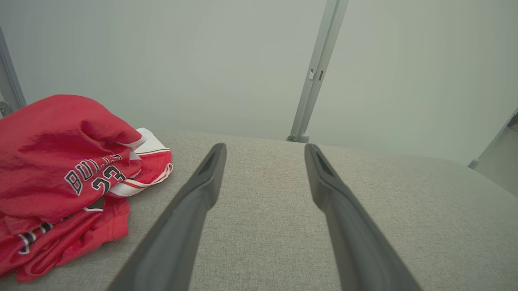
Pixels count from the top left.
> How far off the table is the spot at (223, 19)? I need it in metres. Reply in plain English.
The spot at (223, 19) is 0.220 m above the table.
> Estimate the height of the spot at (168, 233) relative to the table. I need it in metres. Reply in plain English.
The spot at (168, 233) is 0.167 m above the table.
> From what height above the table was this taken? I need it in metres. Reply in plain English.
The camera is 0.226 m above the table.
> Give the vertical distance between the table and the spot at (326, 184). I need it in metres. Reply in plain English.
Measured up from the table, the spot at (326, 184) is at 0.175 m.
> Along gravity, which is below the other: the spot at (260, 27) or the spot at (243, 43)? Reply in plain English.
The one that's lower is the spot at (243, 43).
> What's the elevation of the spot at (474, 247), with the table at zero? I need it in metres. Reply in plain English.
The spot at (474, 247) is 0.000 m above the table.
